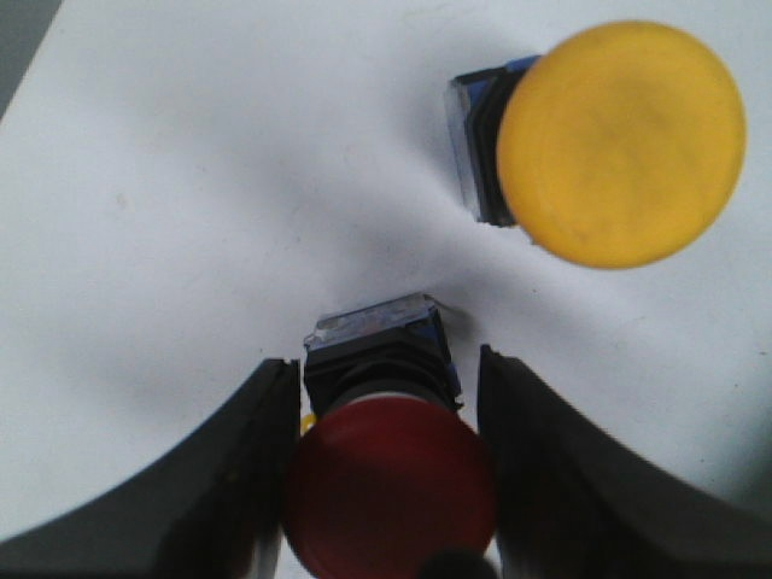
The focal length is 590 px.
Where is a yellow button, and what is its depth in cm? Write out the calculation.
Position in the image: (620, 145)
Endpoints: (497, 144), (743, 144)
Apparent size = 743 - 497 = 246 px
Physical size ≈ 3.8 cm
Depth = focal length * physical size / apparent size = 590 * 3.8 / 246 = 9.1 cm
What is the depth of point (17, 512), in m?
0.181
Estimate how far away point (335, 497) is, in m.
0.100
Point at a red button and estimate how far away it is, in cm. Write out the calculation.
Position in the image: (390, 485)
Endpoints: (285, 487), (493, 487)
Apparent size = 493 - 285 = 208 px
Physical size ≈ 3.6 cm
Depth = focal length * physical size / apparent size = 590 * 3.6 / 208 = 10.2 cm
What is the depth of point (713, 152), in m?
0.092
